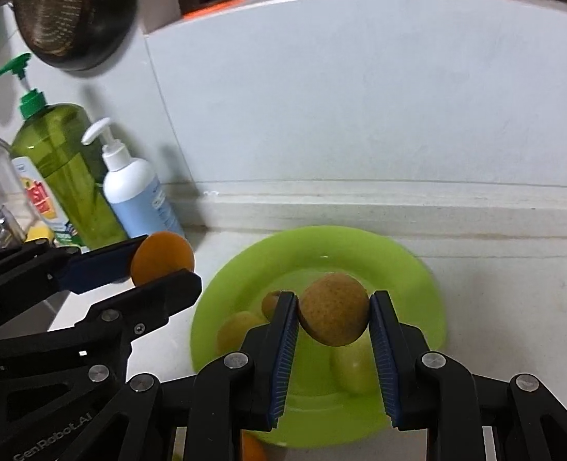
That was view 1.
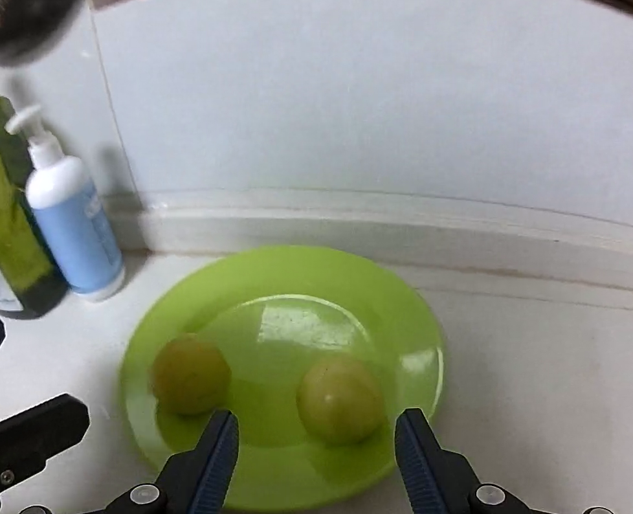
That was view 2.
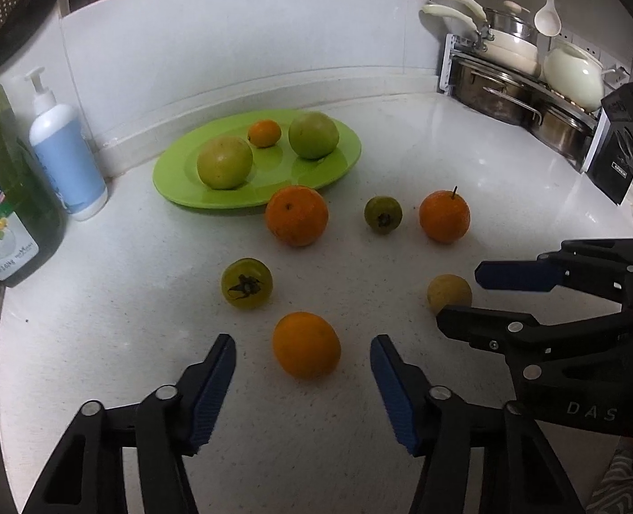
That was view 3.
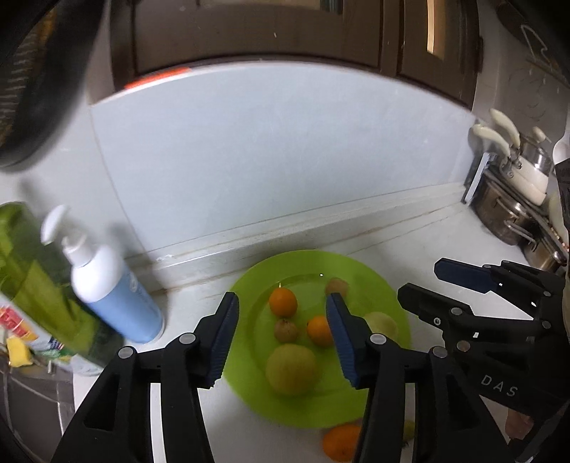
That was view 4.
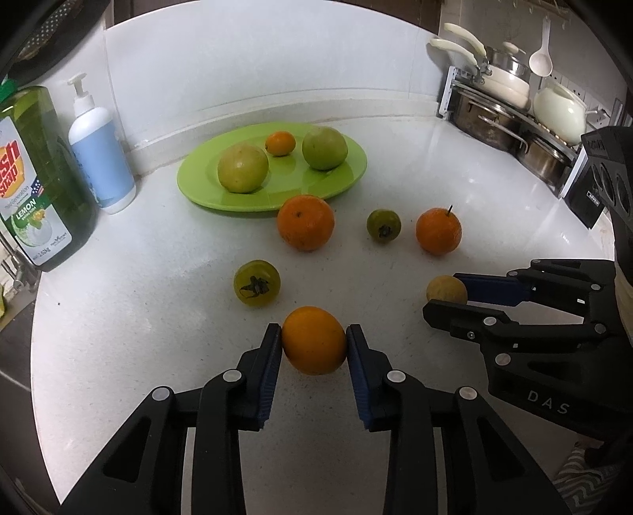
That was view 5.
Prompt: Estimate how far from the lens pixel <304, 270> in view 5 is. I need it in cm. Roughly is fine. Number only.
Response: 18

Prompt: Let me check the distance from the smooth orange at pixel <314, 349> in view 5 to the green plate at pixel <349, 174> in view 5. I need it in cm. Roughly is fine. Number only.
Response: 19

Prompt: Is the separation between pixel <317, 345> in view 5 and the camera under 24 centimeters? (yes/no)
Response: yes

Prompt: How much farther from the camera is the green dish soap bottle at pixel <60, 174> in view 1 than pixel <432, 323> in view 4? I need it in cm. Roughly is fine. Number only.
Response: 17

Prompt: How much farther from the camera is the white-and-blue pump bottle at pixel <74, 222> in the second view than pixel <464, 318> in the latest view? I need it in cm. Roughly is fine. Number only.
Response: 17

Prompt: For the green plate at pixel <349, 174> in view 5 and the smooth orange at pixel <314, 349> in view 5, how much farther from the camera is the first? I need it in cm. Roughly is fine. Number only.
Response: 13

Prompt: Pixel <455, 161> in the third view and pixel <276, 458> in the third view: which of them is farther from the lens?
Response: pixel <455, 161> in the third view

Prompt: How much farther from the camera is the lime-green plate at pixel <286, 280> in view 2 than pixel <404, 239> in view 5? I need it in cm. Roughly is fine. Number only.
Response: 12

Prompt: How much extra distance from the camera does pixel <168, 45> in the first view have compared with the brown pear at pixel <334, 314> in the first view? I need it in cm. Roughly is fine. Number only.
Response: 16

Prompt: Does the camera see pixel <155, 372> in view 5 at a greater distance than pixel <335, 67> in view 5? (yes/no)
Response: no

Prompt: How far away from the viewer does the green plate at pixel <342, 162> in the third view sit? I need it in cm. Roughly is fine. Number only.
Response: 25

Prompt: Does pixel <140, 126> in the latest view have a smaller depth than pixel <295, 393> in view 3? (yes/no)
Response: no

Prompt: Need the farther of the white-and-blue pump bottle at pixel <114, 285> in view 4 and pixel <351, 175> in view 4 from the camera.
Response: pixel <351, 175> in view 4

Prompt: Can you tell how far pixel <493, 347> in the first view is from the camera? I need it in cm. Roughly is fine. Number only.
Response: 21

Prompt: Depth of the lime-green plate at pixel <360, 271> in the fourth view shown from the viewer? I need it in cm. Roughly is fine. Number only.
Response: 28

